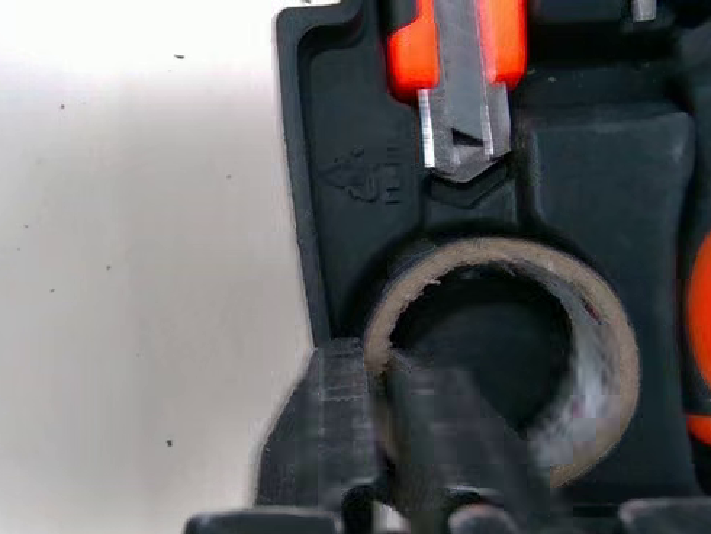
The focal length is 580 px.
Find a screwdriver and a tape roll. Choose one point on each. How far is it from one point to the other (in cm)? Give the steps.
Screwdriver: at (454, 51), depth ≈ 11.8 cm
Tape roll: at (575, 431), depth ≈ 11.6 cm
Offset in the image plane ≈ 8.2 cm
Depth offset = 11.8 − 11.6 = 0.2 cm
Straight-line distance = √(offset in the image plane² + depth offset²) = √(8.2² + 0.2²) = 8.2 cm
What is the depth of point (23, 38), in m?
0.15
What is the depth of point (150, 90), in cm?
14.5
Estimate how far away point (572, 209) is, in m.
0.12
